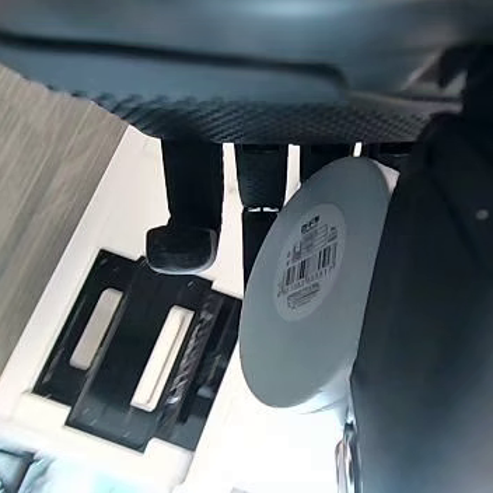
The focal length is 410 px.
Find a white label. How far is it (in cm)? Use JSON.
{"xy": [311, 259], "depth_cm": 9.7}
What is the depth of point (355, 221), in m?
0.088
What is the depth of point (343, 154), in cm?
13.0
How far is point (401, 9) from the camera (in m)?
0.043
